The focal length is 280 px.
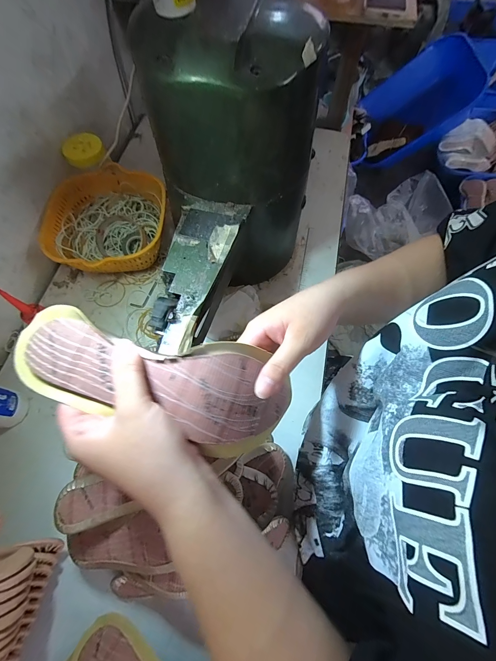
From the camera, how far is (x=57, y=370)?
0.221 meters

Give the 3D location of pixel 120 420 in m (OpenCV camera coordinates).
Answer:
(-0.087, 0.061, 0.193)

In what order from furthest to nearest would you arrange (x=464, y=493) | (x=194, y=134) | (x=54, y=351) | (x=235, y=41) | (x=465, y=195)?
1. (x=465, y=195)
2. (x=194, y=134)
3. (x=235, y=41)
4. (x=54, y=351)
5. (x=464, y=493)

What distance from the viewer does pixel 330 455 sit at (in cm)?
32.0

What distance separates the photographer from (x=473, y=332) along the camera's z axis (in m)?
0.199

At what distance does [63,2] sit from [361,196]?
1.273 meters

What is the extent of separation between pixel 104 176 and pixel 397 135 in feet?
5.226

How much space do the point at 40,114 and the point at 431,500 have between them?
0.699 m

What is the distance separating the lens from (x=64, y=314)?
0.231m

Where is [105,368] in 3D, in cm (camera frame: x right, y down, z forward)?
(-11.4, 3.1, 22.6)

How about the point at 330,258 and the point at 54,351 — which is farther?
the point at 330,258

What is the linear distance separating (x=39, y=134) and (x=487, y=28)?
2742 mm

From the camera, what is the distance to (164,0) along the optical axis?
0.255 metres

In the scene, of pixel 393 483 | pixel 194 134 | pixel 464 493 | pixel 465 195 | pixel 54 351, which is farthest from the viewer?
pixel 465 195

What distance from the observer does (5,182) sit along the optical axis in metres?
0.428

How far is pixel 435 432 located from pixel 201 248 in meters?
0.287

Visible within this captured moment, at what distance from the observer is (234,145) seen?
303 mm

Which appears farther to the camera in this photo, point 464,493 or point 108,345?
point 108,345

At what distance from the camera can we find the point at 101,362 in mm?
227

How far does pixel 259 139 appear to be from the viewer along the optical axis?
0.978ft

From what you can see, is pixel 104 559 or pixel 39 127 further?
pixel 39 127

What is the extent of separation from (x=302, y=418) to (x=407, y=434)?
26.0 cm

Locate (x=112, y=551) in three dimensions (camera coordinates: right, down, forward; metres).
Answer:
(-0.145, 0.236, 0.302)
